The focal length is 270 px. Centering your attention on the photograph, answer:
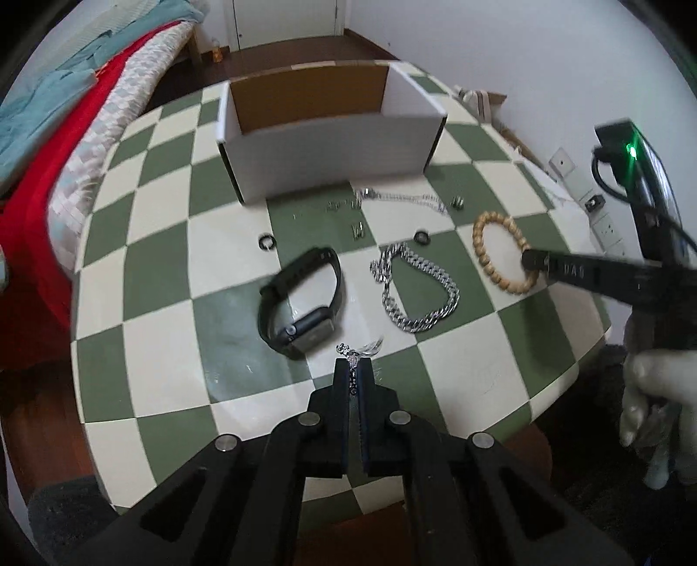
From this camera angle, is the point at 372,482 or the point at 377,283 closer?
the point at 372,482

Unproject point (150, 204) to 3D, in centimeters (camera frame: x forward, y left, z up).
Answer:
(20.3, 20.2, 9.1)

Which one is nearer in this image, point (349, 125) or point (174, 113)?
point (349, 125)

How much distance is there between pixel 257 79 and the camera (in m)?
0.188

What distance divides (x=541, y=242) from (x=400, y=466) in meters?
0.264

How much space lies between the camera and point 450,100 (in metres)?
0.306

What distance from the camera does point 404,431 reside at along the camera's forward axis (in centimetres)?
7.2

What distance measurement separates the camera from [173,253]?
0.612ft

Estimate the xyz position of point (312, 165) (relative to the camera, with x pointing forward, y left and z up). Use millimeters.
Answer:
(193, 30, 103)

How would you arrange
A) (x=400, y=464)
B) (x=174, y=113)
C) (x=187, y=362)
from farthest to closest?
1. (x=174, y=113)
2. (x=187, y=362)
3. (x=400, y=464)

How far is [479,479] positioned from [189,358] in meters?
0.184

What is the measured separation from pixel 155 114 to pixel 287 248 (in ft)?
1.235

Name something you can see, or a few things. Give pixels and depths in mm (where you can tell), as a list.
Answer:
- thin silver chain (359,350)
- open box (327,144): 176 mm
- heavy link bracelet (414,287)

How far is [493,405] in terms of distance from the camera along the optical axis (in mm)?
166

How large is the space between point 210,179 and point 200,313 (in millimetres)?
135

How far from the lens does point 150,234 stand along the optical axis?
192 millimetres

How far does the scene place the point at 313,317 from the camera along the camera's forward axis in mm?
147

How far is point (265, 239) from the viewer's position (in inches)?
7.70
